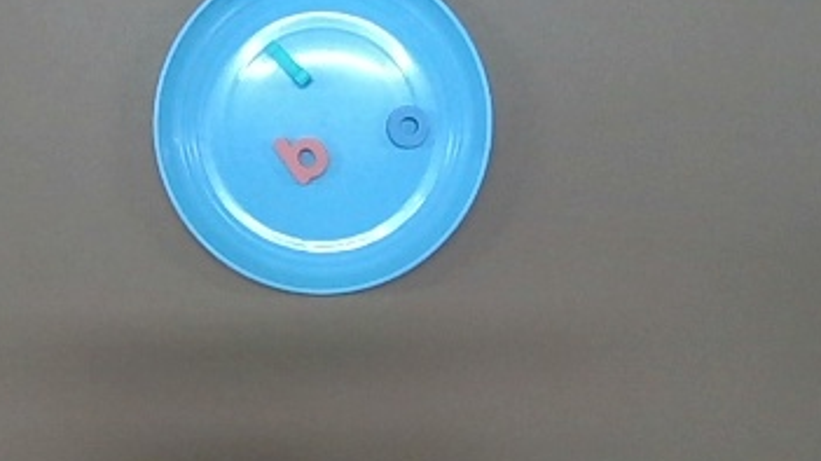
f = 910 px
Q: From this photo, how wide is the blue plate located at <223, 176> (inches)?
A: 7.8
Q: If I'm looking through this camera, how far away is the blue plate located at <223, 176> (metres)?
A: 0.552
